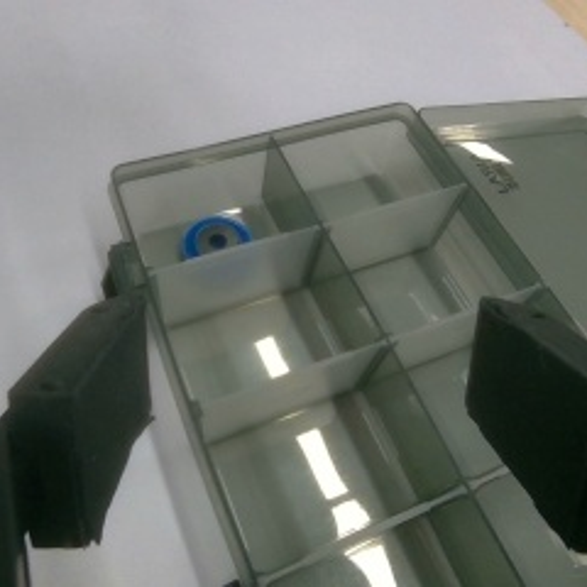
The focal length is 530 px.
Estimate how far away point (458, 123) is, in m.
0.263
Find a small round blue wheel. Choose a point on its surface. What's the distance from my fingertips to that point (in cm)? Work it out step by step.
Where the fingertips would meet: pixel (302, 324), depth ≈ 11.2 cm
Small round blue wheel: pixel (216, 233), depth ≈ 22.6 cm
Ahead = object depth − fingertip depth = 22.6 − 11.2 = 11.4 cm
Right of the fingertips ≈ -2.8 cm
Down from the fingertips ≈ -3.2 cm
Straight-line distance = √(ahead² + right² + down²) = √(11.4² + (-2.8)² + (-3.2)²) = 12.2 cm
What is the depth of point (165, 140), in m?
0.263
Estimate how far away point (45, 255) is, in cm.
22.3
